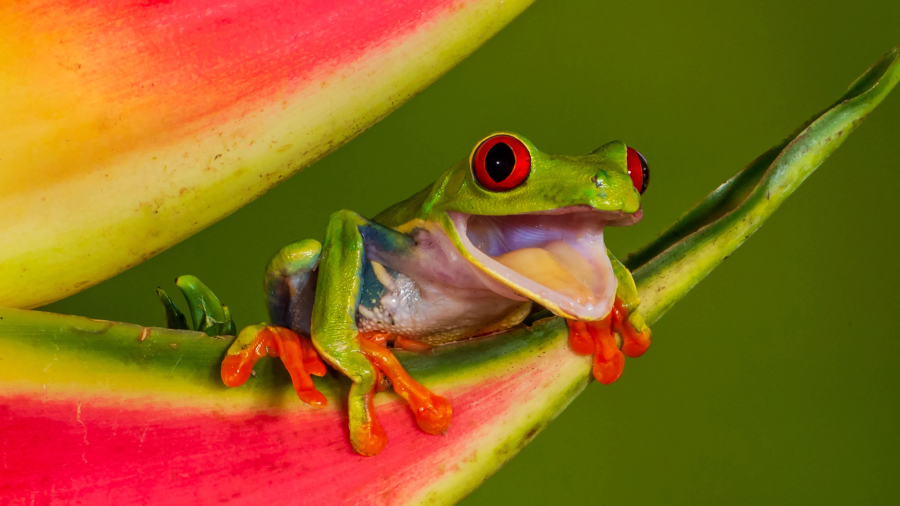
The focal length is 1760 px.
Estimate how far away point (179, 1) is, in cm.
16.0
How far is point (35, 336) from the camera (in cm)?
15.4
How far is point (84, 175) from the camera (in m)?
0.163
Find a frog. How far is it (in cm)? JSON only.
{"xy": [455, 277], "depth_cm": 21.5}
